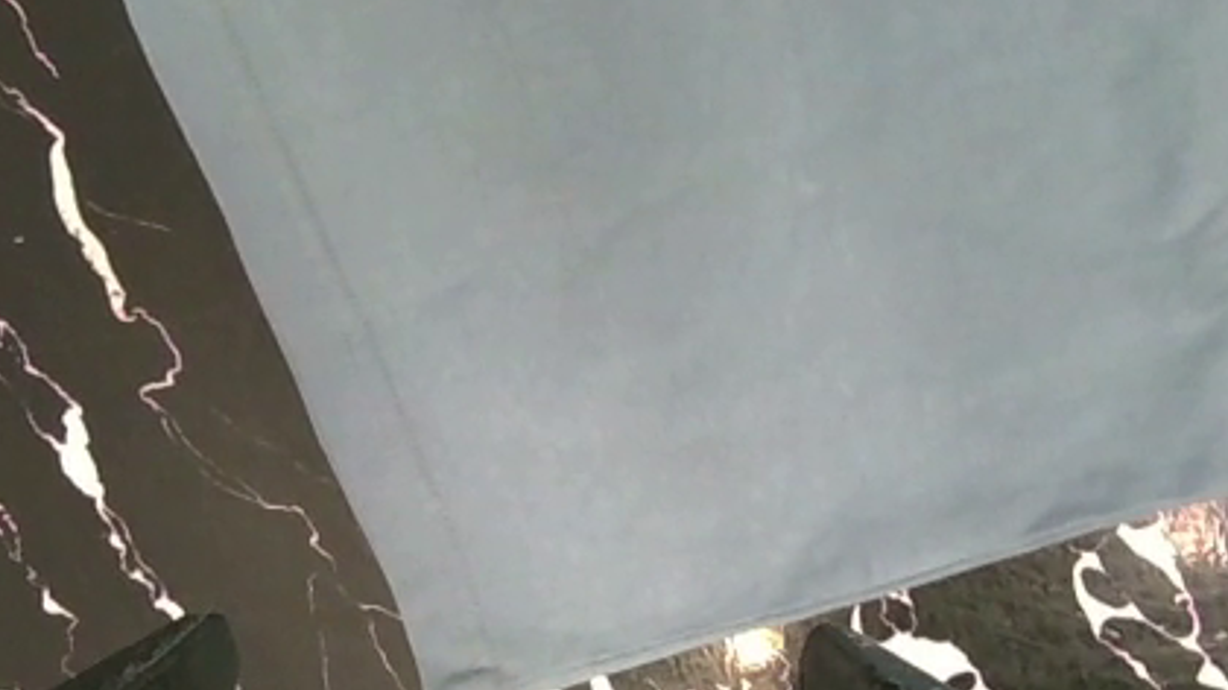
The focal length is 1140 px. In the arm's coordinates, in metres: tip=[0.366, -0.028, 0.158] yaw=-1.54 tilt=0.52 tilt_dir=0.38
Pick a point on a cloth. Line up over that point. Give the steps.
Cloth: pixel (782, 200)
Spot straight below the gripper: (637, 362)
Offset right in the picture ≈ 0.031 m
Offset up in the picture ≈ 0.041 m
Picture right, in the arm's axes = (cos(yaw), sin(yaw)) = (cos(-1.54), sin(-1.54)) = (0.031, -1.000)
Picture up, in the arm's axes = (-sin(yaw), cos(yaw)) = (1.000, 0.031)
Move = offset right * picture right + offset up * picture up = 0.031 * (0.031, -1.000) + 0.041 * (1.000, 0.031) = (0.042, -0.030) m
Target = tip + move = (0.366, -0.028) + (0.042, -0.030) = (0.408, -0.058) m
Distance to move = sqrt(0.042^2 + (-0.030)^2) = 0.052 m
Already lined up (within 0.02 m)? 0.052 >= 0.02, so no
